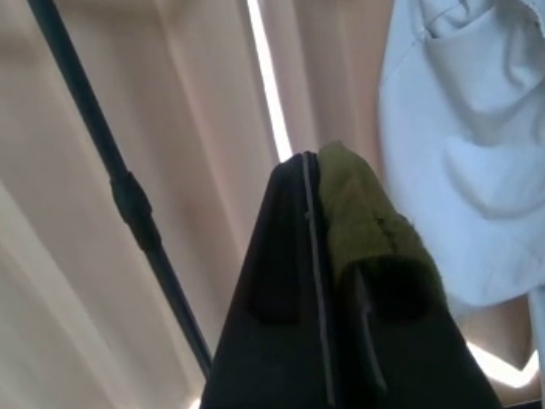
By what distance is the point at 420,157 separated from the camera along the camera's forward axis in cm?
66.6

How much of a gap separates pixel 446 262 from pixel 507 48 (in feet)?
1.016

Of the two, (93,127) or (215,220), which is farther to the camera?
(215,220)

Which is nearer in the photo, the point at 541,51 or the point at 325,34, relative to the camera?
the point at 541,51

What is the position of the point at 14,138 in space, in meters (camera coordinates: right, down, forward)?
(-0.352, -0.090, 0.687)

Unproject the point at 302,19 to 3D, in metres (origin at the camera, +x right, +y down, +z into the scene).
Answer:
(0.035, -0.217, 0.587)

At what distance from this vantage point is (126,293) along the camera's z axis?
93.7 cm

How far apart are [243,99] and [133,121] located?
15.3cm

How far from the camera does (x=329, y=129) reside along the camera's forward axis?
2.318 ft

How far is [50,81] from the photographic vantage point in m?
0.676

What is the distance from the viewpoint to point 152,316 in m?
1.010

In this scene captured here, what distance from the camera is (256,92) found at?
25.76 inches

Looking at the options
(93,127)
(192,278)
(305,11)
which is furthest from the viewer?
(192,278)

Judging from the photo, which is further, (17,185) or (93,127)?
(17,185)

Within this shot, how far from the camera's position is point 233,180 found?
2.606 ft

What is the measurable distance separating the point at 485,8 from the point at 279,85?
0.257 m

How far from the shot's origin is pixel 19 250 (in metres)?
0.827

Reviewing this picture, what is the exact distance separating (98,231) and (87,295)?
130 mm

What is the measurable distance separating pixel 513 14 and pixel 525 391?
94.0cm

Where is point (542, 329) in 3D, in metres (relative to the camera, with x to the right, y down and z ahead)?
(0.411, 0.190, 0.763)

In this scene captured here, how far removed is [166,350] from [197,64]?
668 mm

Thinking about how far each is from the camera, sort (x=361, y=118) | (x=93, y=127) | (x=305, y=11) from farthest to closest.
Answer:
(x=361, y=118), (x=305, y=11), (x=93, y=127)

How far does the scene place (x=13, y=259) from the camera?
84.8 centimetres
